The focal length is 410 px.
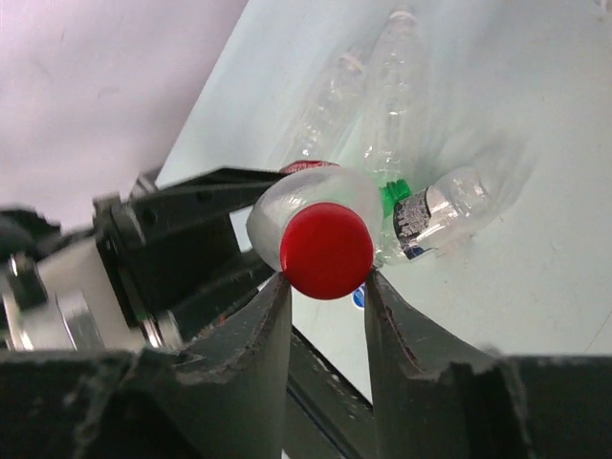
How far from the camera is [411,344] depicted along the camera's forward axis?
0.08 m

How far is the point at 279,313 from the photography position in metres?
0.11

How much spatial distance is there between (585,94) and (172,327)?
1.353 feet

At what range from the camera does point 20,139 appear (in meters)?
0.64

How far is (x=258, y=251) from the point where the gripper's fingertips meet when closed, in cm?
8.4

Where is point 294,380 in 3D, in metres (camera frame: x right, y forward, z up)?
(-0.014, 0.513, -0.187)

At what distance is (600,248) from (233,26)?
679 mm

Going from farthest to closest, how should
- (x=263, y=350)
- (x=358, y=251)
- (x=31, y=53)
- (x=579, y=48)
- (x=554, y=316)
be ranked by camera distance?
1. (x=31, y=53)
2. (x=579, y=48)
3. (x=554, y=316)
4. (x=358, y=251)
5. (x=263, y=350)

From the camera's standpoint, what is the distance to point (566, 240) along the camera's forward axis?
36.4 centimetres

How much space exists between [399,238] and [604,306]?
0.616 ft

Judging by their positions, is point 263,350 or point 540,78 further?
point 540,78

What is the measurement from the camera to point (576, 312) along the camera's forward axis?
1.150 feet

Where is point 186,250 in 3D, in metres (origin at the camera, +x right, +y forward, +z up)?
(-0.068, 0.240, -0.012)

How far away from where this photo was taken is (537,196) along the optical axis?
385mm

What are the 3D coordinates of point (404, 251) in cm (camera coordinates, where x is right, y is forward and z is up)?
(9.8, 40.6, -2.1)

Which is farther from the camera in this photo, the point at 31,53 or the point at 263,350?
the point at 31,53

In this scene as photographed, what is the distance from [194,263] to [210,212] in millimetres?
37

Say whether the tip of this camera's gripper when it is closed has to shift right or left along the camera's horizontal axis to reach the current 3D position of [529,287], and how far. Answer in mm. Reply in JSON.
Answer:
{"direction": "right", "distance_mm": 203}

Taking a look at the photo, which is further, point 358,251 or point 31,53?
point 31,53

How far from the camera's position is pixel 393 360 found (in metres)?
0.07

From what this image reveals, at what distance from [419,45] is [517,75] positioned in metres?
0.12

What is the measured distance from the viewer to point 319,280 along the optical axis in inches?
5.29

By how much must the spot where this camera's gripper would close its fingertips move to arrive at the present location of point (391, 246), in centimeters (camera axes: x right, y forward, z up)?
(7.9, 26.6, 0.1)

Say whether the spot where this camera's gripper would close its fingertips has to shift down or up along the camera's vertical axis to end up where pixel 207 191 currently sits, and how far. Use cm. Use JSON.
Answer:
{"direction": "up", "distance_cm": 3.8}

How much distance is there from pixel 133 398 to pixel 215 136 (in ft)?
2.24

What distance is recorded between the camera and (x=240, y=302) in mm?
247

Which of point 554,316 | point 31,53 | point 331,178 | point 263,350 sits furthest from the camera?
point 31,53
